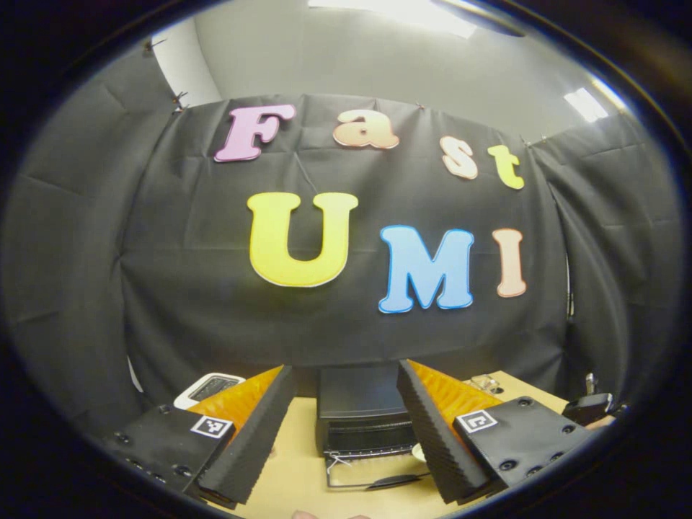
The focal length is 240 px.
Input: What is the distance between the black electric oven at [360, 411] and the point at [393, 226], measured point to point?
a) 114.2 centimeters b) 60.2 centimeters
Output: b
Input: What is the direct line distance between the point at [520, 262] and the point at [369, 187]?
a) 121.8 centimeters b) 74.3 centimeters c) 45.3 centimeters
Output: b
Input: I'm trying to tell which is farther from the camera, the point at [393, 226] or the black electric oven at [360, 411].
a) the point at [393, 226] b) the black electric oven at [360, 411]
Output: a
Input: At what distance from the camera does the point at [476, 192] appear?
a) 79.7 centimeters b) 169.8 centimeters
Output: a
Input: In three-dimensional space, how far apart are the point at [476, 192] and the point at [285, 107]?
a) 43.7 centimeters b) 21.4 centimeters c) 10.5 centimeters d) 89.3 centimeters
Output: d
